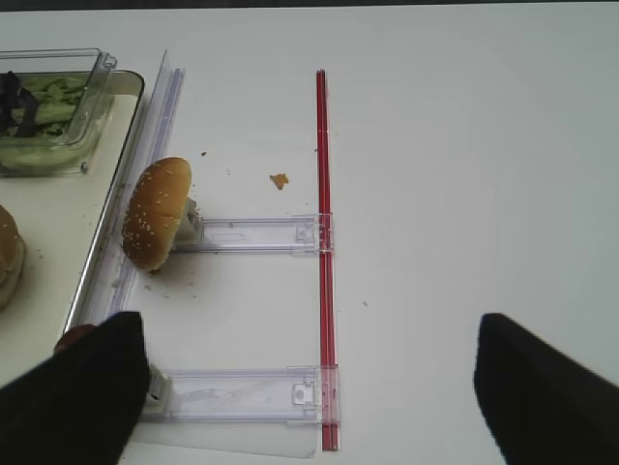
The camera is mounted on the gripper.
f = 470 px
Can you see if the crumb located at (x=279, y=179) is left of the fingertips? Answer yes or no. yes
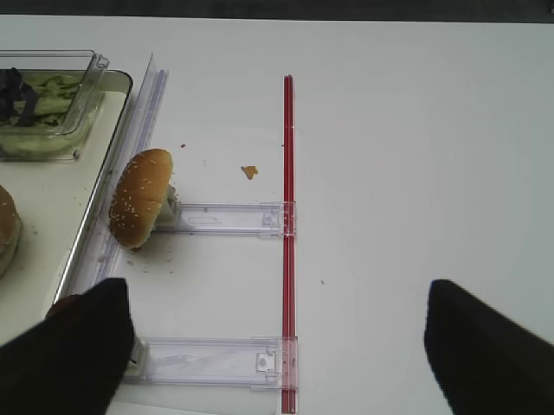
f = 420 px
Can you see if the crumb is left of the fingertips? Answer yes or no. yes
